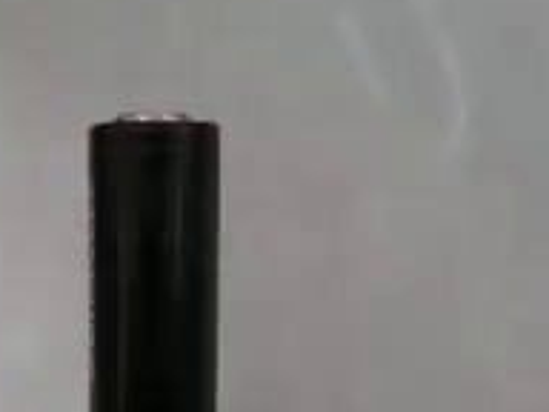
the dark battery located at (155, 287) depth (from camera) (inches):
3.7
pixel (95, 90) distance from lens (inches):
6.6
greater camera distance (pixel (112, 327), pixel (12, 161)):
pixel (12, 161)
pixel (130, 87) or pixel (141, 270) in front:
pixel (141, 270)
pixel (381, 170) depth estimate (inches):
6.0
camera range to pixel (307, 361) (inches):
5.4
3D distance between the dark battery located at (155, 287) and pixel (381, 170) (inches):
2.7
